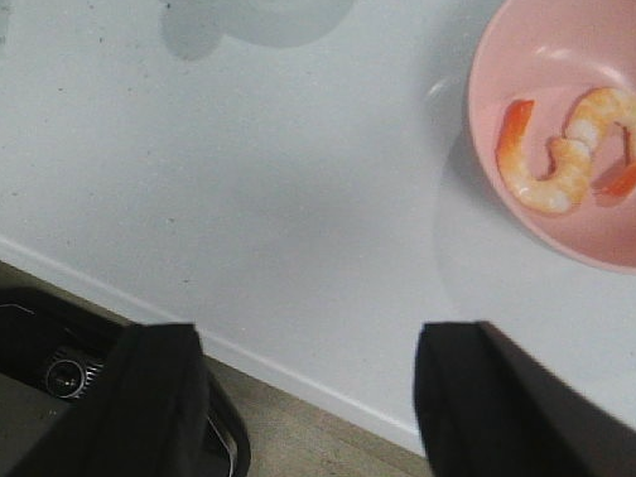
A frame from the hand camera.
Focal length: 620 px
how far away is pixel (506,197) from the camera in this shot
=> 235 mm
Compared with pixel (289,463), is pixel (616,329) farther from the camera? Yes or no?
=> No
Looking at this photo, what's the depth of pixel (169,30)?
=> 299 mm
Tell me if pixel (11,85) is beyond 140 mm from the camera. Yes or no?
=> Yes
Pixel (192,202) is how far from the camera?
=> 290 mm
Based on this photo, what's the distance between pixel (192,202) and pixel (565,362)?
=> 190 mm
